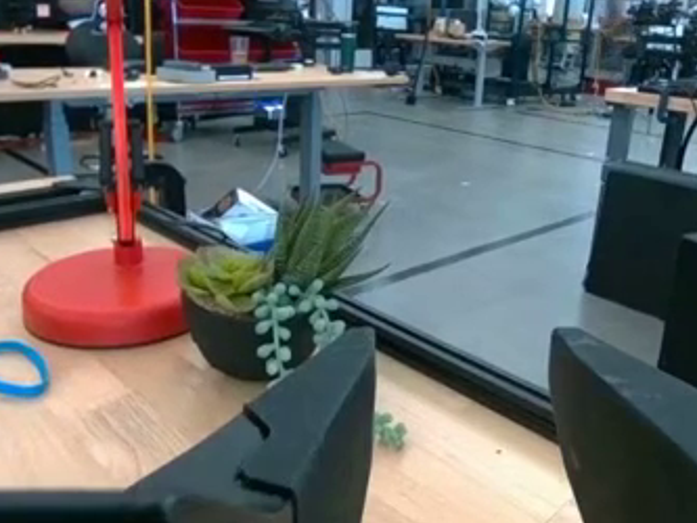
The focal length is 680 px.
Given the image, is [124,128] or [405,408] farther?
[124,128]

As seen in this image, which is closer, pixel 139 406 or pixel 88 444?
pixel 88 444

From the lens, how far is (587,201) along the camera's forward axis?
12.409 ft

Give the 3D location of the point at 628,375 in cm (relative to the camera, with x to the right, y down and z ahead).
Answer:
(3.6, 1.4, 8.4)

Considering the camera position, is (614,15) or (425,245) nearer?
(425,245)

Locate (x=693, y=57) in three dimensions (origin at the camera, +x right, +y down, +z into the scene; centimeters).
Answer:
(121.9, -72.0, 227.0)

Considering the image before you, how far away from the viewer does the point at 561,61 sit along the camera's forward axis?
16.366 ft

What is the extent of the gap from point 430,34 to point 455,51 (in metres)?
0.296

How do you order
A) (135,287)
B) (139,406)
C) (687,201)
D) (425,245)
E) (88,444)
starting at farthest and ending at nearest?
(425,245) > (687,201) > (135,287) > (139,406) > (88,444)

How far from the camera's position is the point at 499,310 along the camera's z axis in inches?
98.44

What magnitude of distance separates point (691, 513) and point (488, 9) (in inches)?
214.17

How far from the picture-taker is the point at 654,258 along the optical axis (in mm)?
2499

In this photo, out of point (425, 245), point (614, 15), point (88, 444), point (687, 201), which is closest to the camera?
point (88, 444)

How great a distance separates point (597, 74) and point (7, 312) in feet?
16.872

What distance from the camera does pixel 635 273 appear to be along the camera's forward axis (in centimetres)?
256.8

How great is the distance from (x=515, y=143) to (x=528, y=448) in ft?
15.875

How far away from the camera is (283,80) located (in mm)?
2793

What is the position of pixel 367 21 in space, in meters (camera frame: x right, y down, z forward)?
(0.151, -1.822, 5.067)

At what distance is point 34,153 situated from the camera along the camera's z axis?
3546mm

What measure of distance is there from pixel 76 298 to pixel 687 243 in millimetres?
1601

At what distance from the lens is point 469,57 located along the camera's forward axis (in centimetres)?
528.9

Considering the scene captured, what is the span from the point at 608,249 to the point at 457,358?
2.402 meters

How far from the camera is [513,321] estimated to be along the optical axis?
2.432 m
